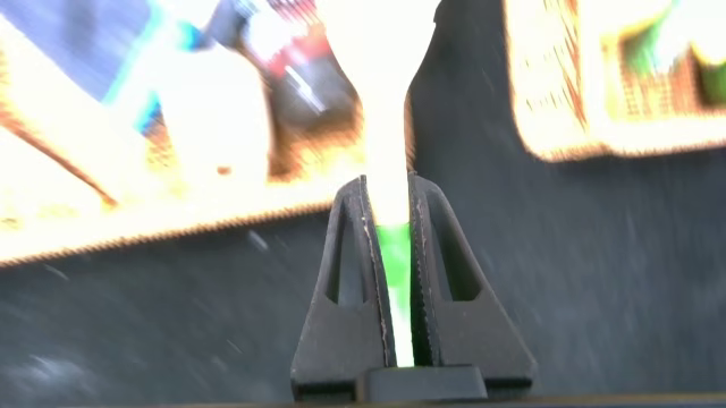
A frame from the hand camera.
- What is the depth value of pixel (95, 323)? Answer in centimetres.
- 22.1 centimetres
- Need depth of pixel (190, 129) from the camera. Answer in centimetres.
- 17.3 centimetres
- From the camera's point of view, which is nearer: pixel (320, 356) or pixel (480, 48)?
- pixel (320, 356)
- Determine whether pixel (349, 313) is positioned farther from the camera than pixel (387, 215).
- no
